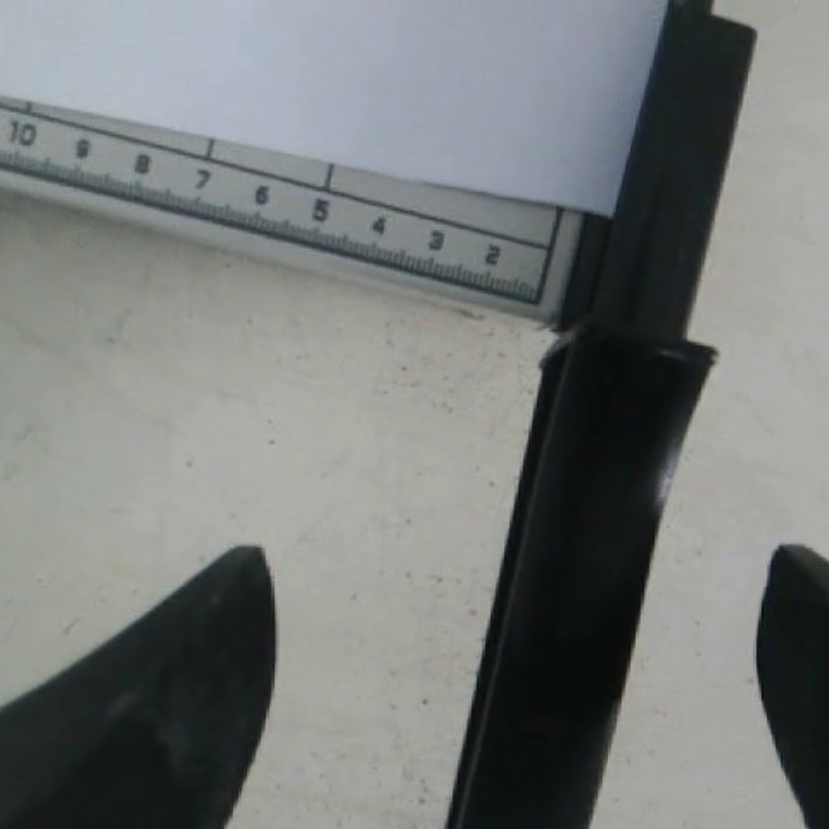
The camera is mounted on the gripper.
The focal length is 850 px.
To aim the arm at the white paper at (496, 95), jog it 0.4 centimeters left and 6.6 centimeters up.
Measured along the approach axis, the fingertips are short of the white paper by 5.1 centimeters.
